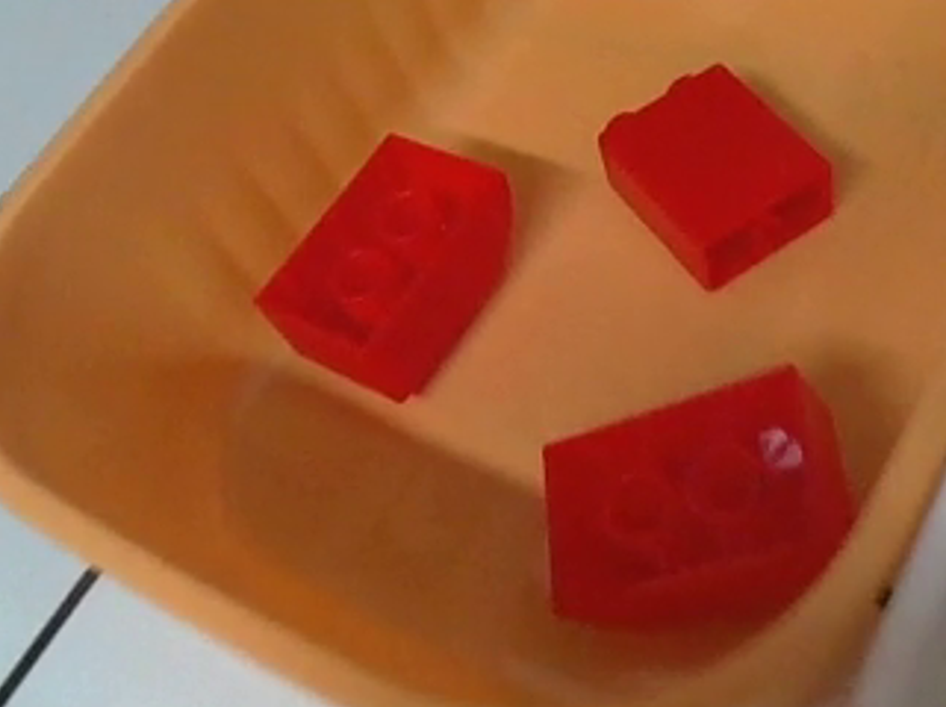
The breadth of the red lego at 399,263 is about 51 millimeters.
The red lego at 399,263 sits 234 millimeters from the camera.
